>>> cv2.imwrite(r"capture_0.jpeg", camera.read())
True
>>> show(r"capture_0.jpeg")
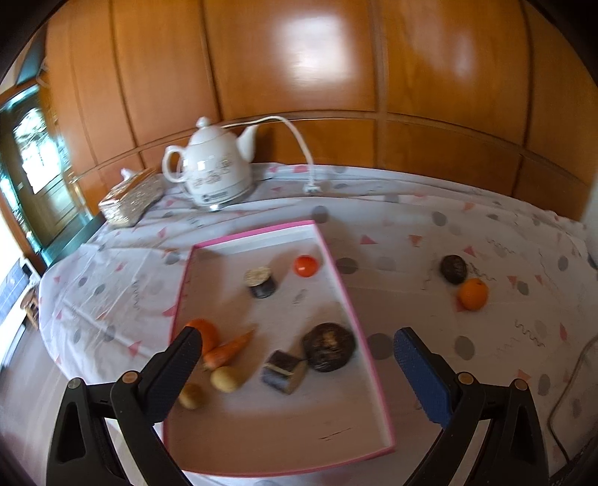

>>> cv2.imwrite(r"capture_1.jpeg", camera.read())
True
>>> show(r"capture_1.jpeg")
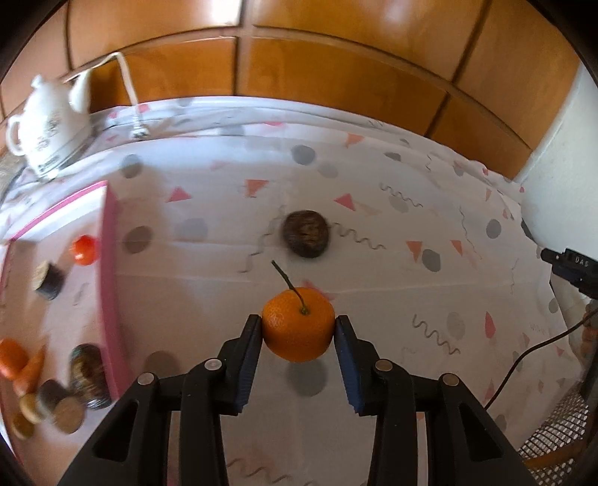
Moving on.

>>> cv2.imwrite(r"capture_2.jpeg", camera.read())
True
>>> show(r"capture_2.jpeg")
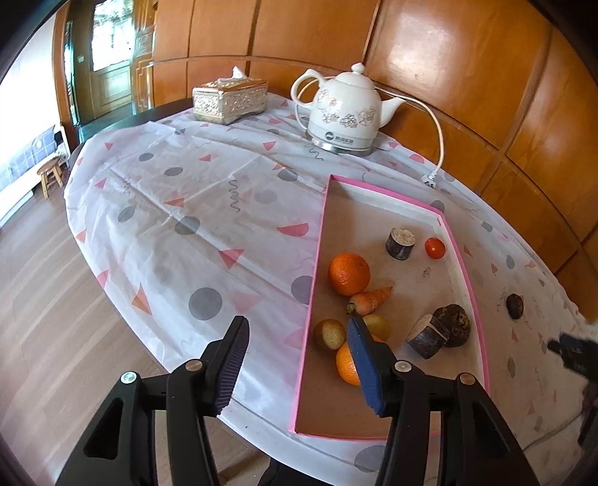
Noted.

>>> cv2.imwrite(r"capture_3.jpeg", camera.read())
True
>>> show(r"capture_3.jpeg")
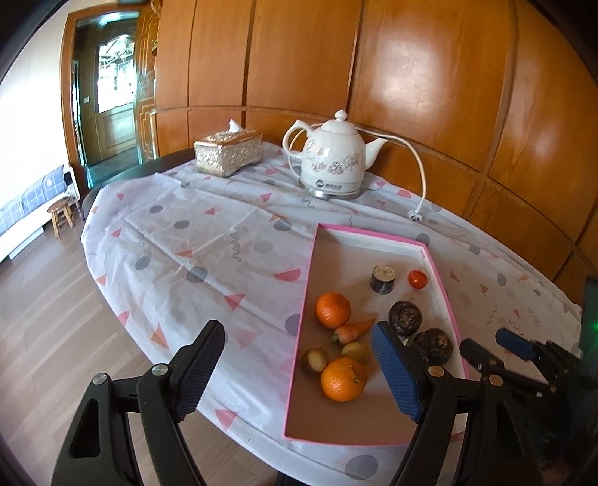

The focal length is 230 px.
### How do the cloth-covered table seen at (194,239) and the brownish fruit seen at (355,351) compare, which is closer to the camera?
the brownish fruit

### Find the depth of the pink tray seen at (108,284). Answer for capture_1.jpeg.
roughly 13.5 cm

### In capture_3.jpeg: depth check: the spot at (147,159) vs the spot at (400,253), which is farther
the spot at (147,159)

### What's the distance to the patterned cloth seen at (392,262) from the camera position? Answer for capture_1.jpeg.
roughly 21.9 cm

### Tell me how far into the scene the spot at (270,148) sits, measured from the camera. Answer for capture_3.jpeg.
roughly 67.5 cm

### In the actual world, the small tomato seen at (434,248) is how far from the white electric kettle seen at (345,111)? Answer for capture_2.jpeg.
roughly 29.3 cm

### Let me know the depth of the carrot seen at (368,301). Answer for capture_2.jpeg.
roughly 19.0 cm

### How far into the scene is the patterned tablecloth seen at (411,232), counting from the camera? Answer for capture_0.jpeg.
roughly 34.6 cm

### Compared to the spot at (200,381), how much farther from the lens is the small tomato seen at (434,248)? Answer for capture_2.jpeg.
roughly 19.2 cm

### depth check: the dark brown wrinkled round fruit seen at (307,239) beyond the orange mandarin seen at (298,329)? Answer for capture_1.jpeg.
yes

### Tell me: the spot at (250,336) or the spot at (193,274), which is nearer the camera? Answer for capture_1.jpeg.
the spot at (250,336)

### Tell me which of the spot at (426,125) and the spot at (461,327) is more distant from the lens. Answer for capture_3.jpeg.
the spot at (426,125)

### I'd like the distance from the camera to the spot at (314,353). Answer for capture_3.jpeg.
roughly 19.7 cm

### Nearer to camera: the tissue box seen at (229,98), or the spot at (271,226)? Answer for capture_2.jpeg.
the spot at (271,226)

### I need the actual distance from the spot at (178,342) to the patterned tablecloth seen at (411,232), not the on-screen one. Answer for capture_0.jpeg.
roughly 36.4 cm

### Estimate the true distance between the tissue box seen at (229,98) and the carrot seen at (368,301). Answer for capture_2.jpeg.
roughly 50.4 cm

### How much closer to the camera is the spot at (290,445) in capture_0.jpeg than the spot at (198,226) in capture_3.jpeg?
23.1 cm

